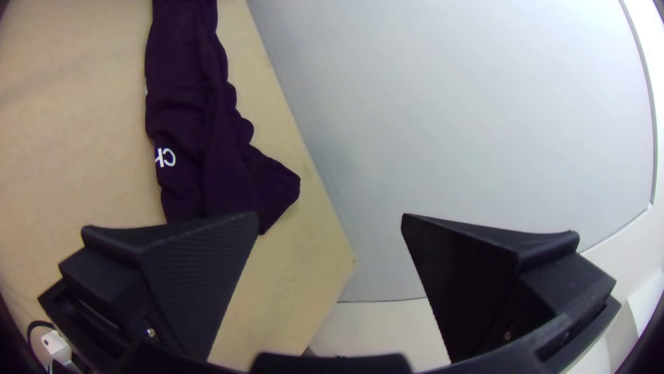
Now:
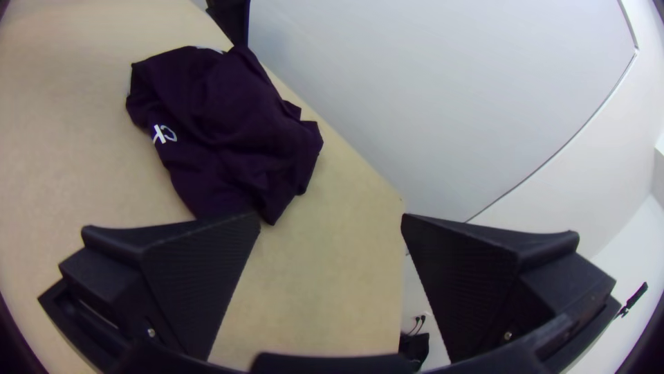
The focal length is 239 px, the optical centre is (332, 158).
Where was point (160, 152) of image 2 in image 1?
[157, 172]
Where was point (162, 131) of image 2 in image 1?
[163, 155]
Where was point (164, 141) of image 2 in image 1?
[162, 166]
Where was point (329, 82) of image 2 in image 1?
[338, 133]
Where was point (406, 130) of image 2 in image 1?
[388, 203]
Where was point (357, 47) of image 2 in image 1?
[376, 112]
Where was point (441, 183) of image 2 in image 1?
[401, 259]
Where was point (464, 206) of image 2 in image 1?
[414, 286]
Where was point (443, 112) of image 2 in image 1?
[428, 202]
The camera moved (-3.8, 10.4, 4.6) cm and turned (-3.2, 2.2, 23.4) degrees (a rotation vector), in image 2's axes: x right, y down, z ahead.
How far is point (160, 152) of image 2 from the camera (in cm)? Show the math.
Match in image 1: (157, 172)
Lens distortion: too large to triangulate
Depth by eye ~ 20.2 cm
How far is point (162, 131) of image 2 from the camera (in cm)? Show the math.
Match in image 1: (163, 155)
Lens distortion: too large to triangulate
Depth by eye ~ 20.8 cm
